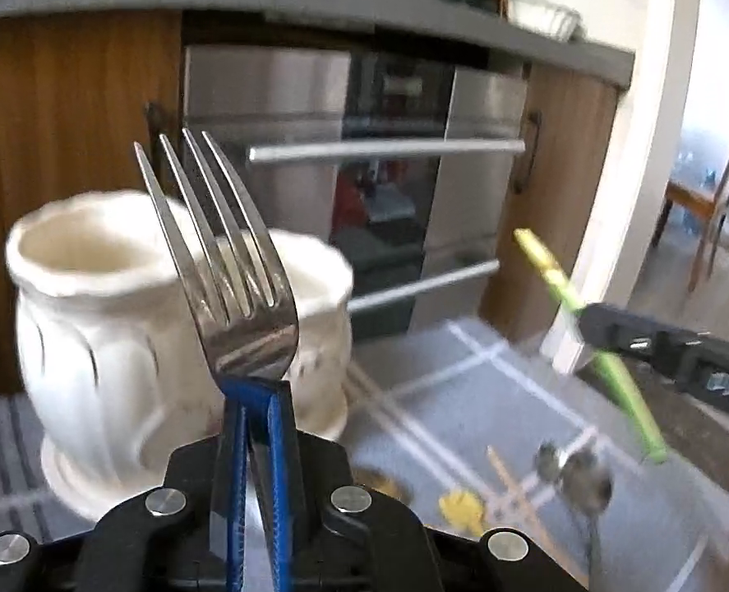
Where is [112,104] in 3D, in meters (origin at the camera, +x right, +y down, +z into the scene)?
(-0.224, -0.177, 0.396)

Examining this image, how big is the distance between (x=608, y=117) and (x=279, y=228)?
88.6cm

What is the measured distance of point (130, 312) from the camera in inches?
6.56

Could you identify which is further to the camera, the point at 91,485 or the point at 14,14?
the point at 14,14

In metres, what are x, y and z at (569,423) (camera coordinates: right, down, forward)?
(0.165, 0.098, 0.368)

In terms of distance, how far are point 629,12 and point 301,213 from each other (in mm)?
968

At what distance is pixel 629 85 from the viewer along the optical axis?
3.286 ft

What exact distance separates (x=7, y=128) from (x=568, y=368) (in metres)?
1.358

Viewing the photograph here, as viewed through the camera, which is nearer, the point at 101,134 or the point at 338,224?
the point at 101,134

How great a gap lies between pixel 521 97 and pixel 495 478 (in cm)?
67.6

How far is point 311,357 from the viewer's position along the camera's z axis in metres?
0.240

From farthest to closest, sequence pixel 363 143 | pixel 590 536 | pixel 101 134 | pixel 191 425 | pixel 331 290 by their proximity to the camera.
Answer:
pixel 363 143, pixel 101 134, pixel 590 536, pixel 331 290, pixel 191 425

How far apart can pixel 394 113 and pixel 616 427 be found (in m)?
0.456

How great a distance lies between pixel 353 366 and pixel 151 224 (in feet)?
0.697

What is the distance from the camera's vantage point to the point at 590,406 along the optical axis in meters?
0.390

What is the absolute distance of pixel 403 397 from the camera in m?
0.367

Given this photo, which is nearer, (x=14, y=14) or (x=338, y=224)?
(x=14, y=14)

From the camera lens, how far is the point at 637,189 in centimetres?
106.5

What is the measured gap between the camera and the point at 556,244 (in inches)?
44.12

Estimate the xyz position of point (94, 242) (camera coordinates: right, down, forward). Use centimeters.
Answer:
(-12.4, -2.5, 21.0)

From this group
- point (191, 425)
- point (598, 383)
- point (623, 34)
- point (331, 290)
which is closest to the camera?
point (191, 425)

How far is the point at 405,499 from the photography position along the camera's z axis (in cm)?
28.6

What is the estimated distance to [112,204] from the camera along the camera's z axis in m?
0.210
